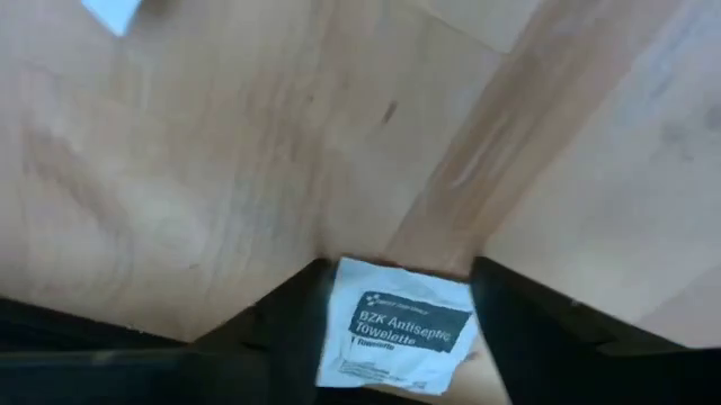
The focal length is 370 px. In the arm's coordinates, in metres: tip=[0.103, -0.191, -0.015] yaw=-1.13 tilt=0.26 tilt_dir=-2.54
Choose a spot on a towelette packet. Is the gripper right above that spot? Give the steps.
Towelette packet: pixel (337, 326)
Where the gripper would land: (397, 269)
Gap right in the image ≈ -0.019 m
Gap up in the image ≈ -0.017 m
Image right, in the arm's axes = (cos(yaw), sin(yaw)) = (cos(-1.13), sin(-1.13)) = (0.427, -0.904)
Image up, in the arm's axes = (-sin(yaw), cos(yaw)) = (0.904, 0.427)
Move = gap right · image right + gap up · image up = -0.019 · (0.427, -0.904) + (-0.017) · (0.904, 0.427) = (-0.023, 0.010) m
Target = tip + move = (0.103, -0.191) + (-0.023, 0.010) = (0.080, -0.181) m
Length of the move = √((-0.023)² + 0.010²) = 0.025 m
Lined up (within 0.02 m)? 0.025 ≥ 0.02, so no
